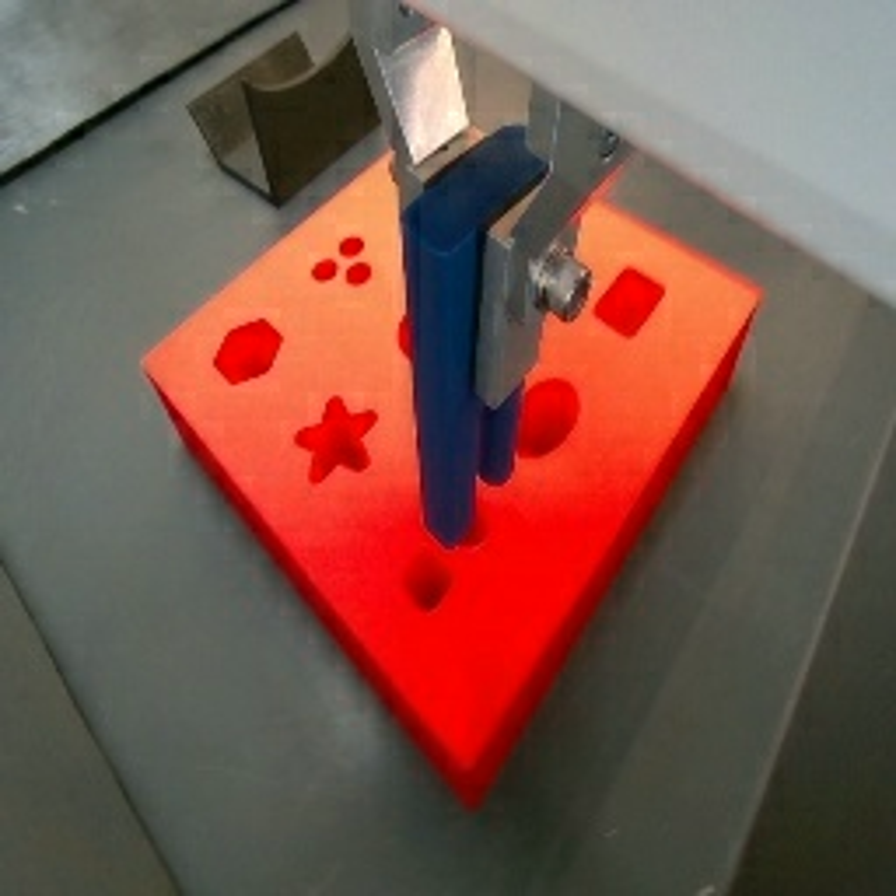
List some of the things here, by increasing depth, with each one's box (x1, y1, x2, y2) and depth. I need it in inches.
1. red shape sorter block: [144, 161, 760, 805], 10.5 in
2. dark curved bracket: [189, 35, 378, 206], 15.7 in

